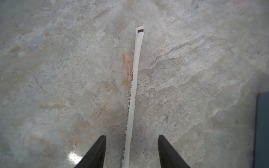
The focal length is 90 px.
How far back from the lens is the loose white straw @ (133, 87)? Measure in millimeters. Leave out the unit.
132
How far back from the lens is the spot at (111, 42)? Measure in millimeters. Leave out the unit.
146
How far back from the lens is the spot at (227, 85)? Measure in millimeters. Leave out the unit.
163
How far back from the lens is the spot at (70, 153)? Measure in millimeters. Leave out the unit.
108
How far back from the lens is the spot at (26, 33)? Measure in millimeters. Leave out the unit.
130
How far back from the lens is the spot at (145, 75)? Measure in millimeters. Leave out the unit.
142
